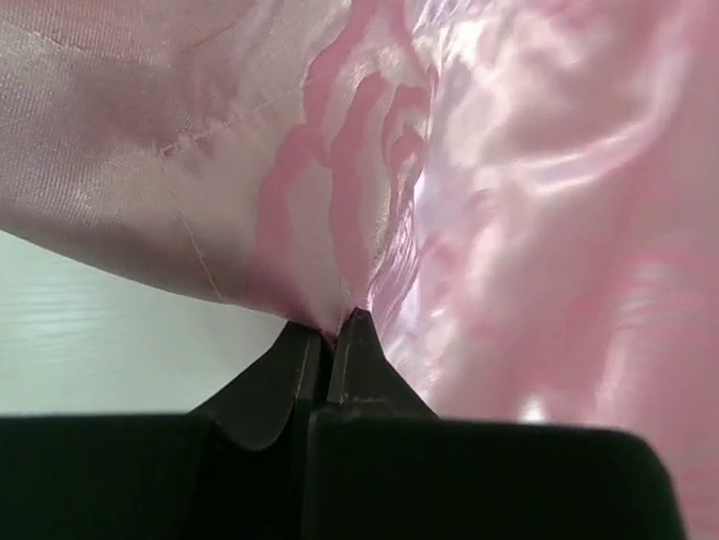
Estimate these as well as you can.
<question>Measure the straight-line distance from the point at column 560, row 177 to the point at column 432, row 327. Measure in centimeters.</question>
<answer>10.8 cm</answer>
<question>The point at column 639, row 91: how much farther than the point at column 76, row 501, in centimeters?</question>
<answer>28.4 cm</answer>
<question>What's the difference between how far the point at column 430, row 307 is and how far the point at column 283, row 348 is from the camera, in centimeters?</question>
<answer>17.6 cm</answer>
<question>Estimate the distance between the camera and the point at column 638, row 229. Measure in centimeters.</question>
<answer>31.9 cm</answer>
